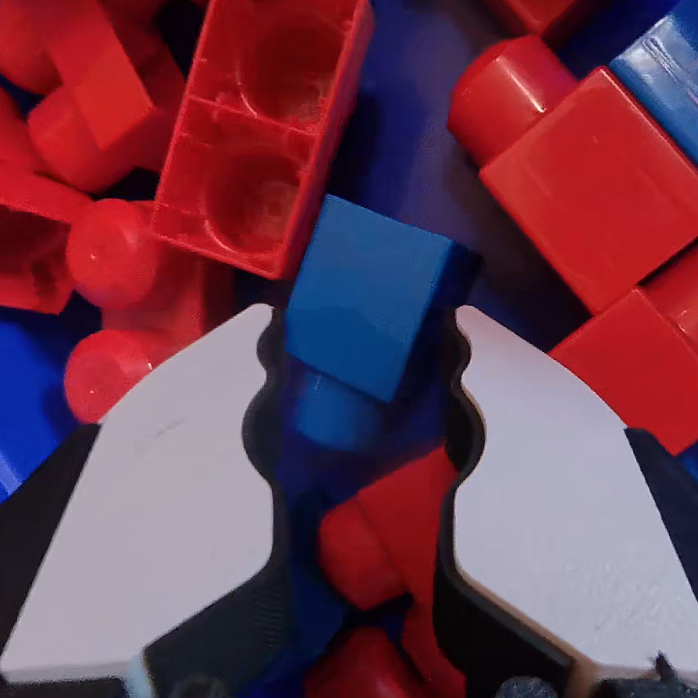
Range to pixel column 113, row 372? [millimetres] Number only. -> 152
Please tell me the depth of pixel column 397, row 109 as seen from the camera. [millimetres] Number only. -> 168
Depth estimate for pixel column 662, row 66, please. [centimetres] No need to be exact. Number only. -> 12
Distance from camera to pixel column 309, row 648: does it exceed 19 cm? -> No
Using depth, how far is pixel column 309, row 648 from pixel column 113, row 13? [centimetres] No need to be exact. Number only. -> 17
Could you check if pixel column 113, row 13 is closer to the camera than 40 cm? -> Yes
